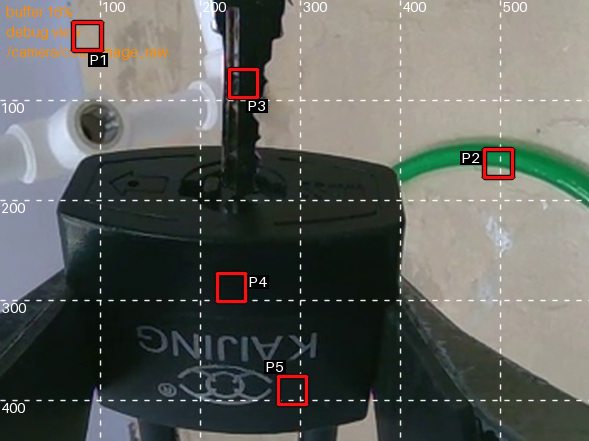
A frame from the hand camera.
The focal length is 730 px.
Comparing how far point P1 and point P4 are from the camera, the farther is point P1.
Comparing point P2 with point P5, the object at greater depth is point P2.
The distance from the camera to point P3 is 11 centimetres.
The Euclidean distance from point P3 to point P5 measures 5 centimetres.
